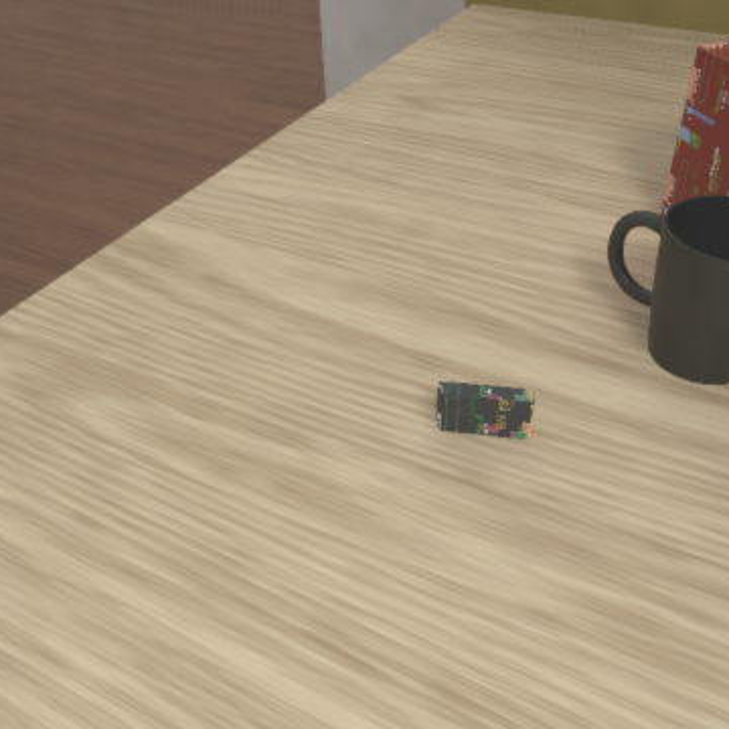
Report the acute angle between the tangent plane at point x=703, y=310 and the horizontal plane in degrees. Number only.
86
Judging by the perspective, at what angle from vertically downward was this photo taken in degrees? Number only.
51
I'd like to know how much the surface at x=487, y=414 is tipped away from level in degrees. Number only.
90
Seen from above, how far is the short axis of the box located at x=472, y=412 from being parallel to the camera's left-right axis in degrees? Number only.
78
